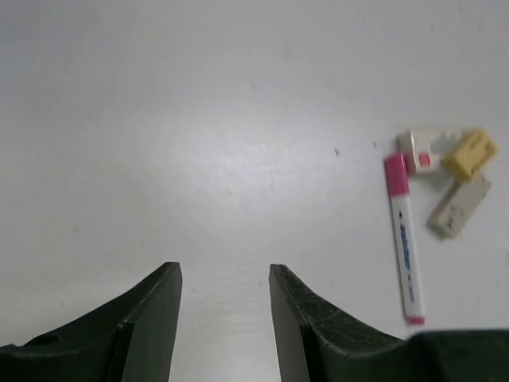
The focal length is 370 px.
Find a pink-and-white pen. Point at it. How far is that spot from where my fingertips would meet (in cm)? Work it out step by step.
Where the fingertips would meet: pixel (223, 270), depth ~ 14.9 cm
Pink-and-white pen: pixel (397, 178), depth ~ 25.9 cm
Forward = object depth - fingertip depth = 25.9 - 14.9 = 11.0 cm
Right of the fingertips ~ 11.9 cm
Down from the fingertips ~ -5.3 cm
Distance = sqrt(forward**2 + right**2 + down**2) = sqrt(11.0**2 + 11.9**2 + (-5.3)**2) = 17.0 cm
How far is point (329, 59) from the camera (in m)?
0.261
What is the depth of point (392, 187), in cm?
26.2
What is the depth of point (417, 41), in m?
0.277
